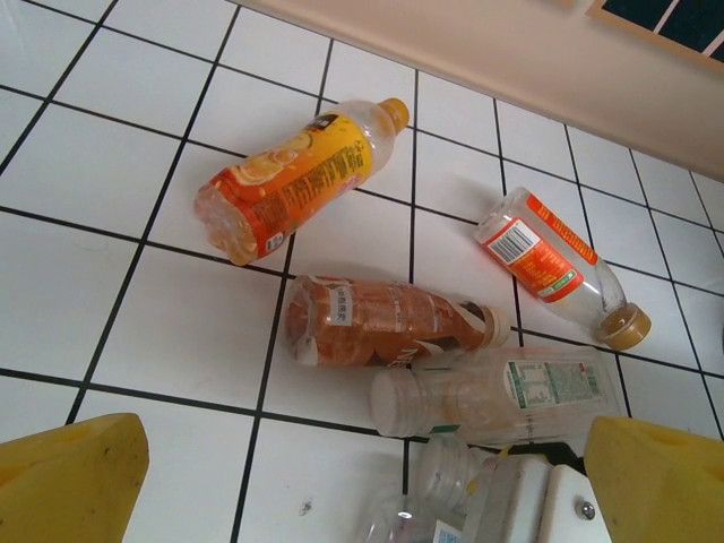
From the camera's viewpoint, the farther of the red label at (x=554, y=263) and the orange-juice bottle at (x=294, y=181) is the red label.
The depth of the spot at pixel (x=36, y=485) is 65 mm.
The z-distance from the camera to the spot at pixel (x=378, y=423) is 281 mm.
The camera is separated from the spot at pixel (x=526, y=246) by 354 mm.
The depth of the spot at pixel (x=94, y=415) is 248 mm.
Taking the spot at pixel (x=306, y=402) as the reference, the spot at pixel (x=360, y=224) is farther away by 84 mm.
